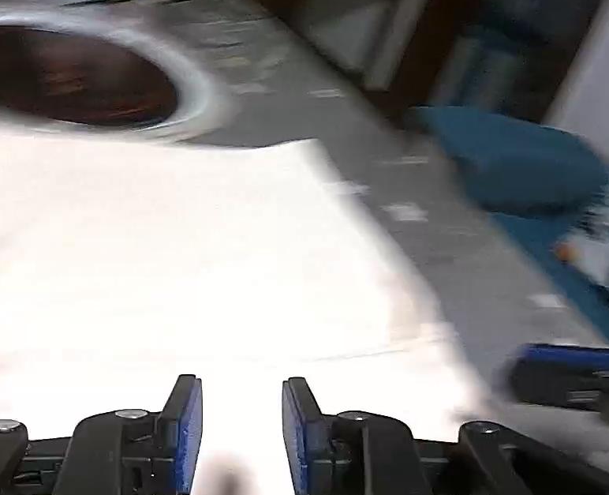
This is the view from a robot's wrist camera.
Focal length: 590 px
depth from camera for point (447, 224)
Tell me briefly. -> Depth: 0.491 m.
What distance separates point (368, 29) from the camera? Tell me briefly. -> Roughly 2.719 m.
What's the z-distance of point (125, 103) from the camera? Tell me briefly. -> It's roughly 0.456 m from the lens.
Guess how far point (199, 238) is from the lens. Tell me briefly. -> I'd estimate 0.325 m.
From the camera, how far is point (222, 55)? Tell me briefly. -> 0.635 m, roughly.
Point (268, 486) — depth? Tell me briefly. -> It's roughly 0.209 m from the lens.
